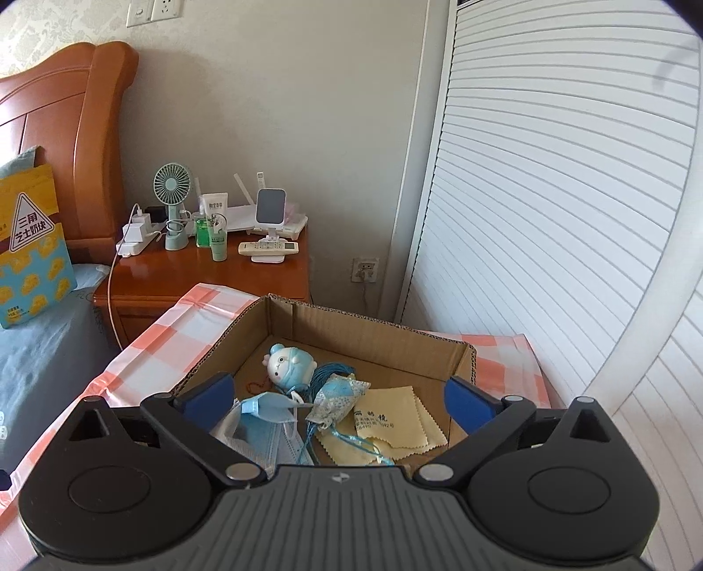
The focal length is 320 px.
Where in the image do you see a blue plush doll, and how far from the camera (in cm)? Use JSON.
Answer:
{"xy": [288, 367], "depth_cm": 31.7}

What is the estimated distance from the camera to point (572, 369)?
0.359 metres

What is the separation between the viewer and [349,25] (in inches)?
25.40

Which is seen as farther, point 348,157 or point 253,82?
point 348,157

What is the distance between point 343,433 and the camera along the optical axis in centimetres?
28.9

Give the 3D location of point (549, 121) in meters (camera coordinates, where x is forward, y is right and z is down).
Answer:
(0.374, 0.326, -0.279)

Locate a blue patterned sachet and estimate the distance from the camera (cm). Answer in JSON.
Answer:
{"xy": [338, 395], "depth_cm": 30.6}

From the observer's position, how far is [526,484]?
49mm

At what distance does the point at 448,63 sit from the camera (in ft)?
2.195

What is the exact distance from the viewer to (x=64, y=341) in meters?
0.481

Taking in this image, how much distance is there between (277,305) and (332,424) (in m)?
0.162

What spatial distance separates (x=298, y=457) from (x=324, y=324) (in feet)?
0.548

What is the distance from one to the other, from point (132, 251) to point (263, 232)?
0.345 m

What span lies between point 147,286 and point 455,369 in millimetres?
600

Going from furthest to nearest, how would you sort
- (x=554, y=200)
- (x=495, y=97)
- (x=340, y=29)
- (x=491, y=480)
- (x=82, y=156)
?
(x=340, y=29) > (x=82, y=156) > (x=495, y=97) > (x=554, y=200) > (x=491, y=480)

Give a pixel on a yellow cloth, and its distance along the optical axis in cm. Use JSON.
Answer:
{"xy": [396, 422], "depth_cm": 31.6}

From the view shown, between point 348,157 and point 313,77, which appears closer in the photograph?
point 313,77

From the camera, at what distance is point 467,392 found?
0.110 meters

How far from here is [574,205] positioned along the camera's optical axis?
13.89 inches

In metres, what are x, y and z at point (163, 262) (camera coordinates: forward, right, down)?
(0.682, -0.411, -0.088)
